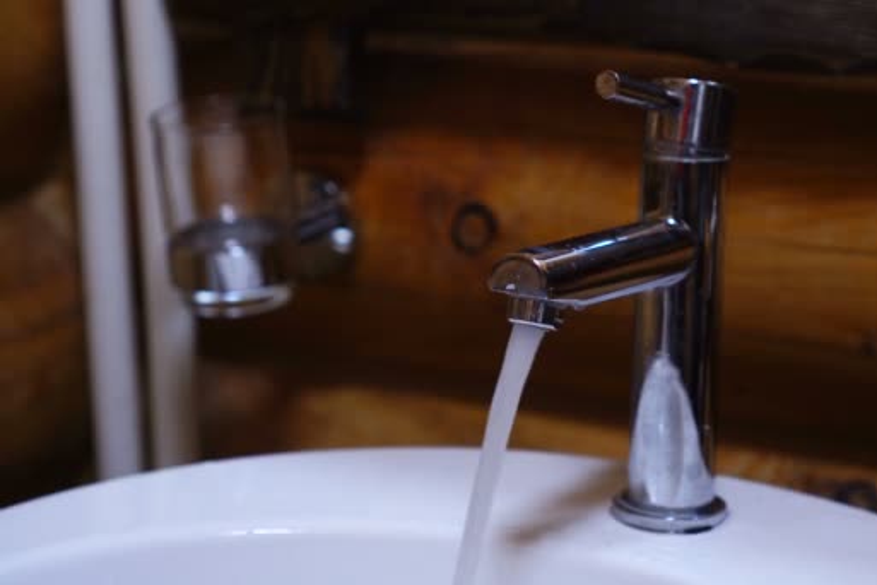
Tell me if the clear glass tumbler would slide into a 4 centimetres opening without touching the sides. Answer yes or no. No
what depth is the faucet base at
Answer in centimeters. A rough figure will do. 74 centimetres
The faucet lever handle: how wide in centimeters? A rough figure will do. 1 centimetre
